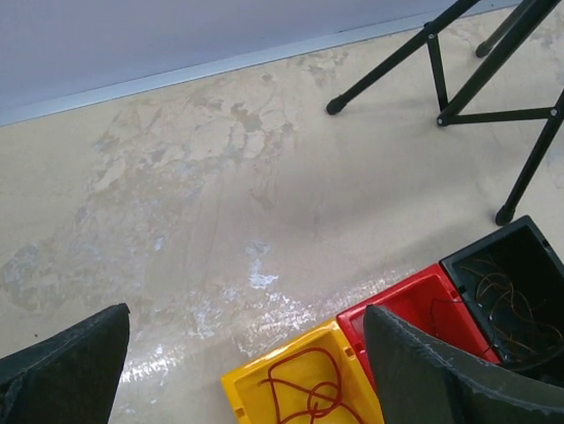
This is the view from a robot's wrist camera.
Which vertical edge of the picture, right or left, is nearest to the red tray located at (424, 299)?

right

Facing the same way as the lens, would the red tray located at (424, 299) be off to your left or right?

right

